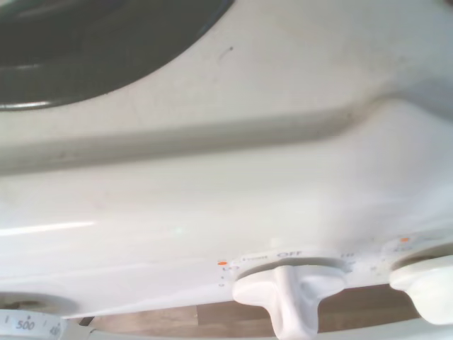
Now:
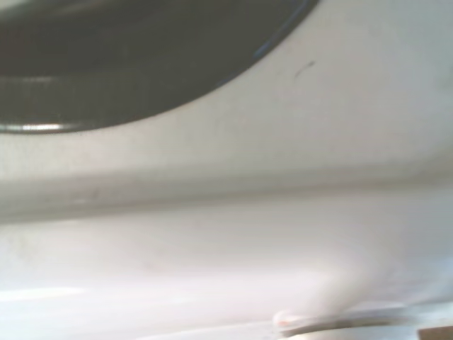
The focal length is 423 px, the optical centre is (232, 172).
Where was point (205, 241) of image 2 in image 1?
[144, 187]
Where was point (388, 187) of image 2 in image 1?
[288, 142]
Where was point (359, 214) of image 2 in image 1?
[263, 163]
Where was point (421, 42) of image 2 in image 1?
[320, 27]
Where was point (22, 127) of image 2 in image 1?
[5, 106]
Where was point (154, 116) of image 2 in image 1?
[107, 93]
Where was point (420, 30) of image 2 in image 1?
[319, 18]
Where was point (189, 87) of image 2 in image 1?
[133, 69]
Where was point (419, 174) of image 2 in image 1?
[317, 133]
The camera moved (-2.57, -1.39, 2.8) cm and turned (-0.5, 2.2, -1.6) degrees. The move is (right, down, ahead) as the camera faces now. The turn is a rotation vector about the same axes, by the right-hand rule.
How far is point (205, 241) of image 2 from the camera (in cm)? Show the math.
Match in image 1: (144, 187)
Lens distortion: small
With the camera's turn undone = (144, 187) rotated by (0.5, -2.2, 1.6) degrees = (127, 181)
Shift in x = 127 − 205 = -78 px
Pixels from centre = 127 − 232 = -105 px
Depth = (focal length × move right − pixels from centre × move ahead) ÷ shift = (423 × (-2.57) − (-105) × 2.8) ÷ (-78) = (-1087.11 − (-294)) ÷ (-78) = -793.11 ÷ (-78) = 10.2 cm
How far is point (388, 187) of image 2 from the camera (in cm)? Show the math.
Match in image 1: (288, 142)
Lens distortion: small
With the camera's turn undone = (288, 142) rotated by (0.5, -2.2, 1.6) degrees = (272, 140)
Shift in x = 272 − 388 = -116 px
Pixels from centre = 272 − 232 = 40 px
Depth = (focal length × move right − pixels from centre × move ahead) ÷ shift = (423 × (-2.57) − 40 × 2.8) ÷ (-116) = (-1087.11 − 112) ÷ (-116) = -1199.11 ÷ (-116) = 10.3 cm
